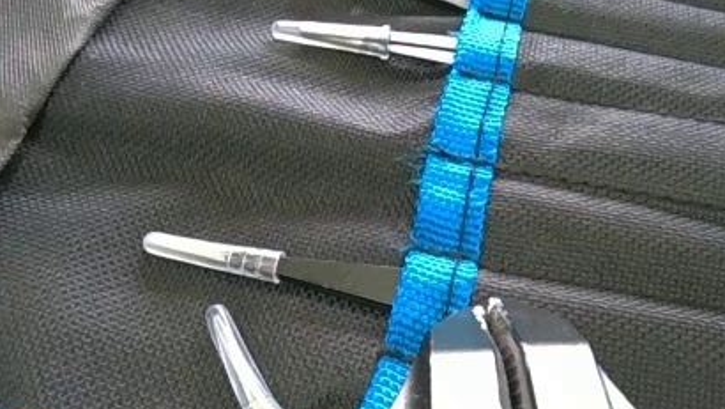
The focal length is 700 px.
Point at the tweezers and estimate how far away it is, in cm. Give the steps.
Position in the image: (368, 34)
Opposite edges: (270, 32), (455, 48)
Apparent size = √((455 - 270)² + (48 - 32)²) = 186 px
Physical size ≈ 4.0 cm
Depth = focal length · physical size / apparent size = 700 · 4.0 / 186 = 15.1 cm
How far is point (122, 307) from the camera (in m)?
0.115
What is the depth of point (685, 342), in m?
0.114
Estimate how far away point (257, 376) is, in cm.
10.8
